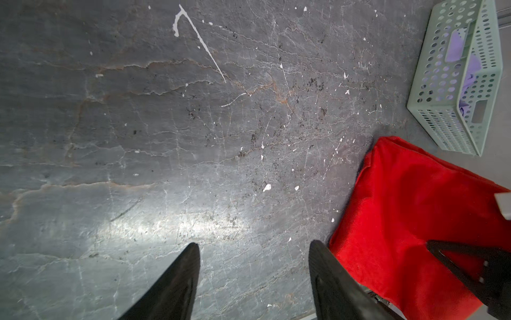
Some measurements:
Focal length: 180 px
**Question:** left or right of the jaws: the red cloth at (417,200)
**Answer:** From what I can see, right.

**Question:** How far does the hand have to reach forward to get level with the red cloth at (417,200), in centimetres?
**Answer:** Approximately 15.8 centimetres.

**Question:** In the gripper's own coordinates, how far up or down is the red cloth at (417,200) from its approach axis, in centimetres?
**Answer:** Go 10.4 centimetres down.

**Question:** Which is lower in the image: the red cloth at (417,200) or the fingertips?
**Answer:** In the image, the fingertips appear lower than the red cloth at (417,200).

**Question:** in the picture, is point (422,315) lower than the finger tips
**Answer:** Yes.

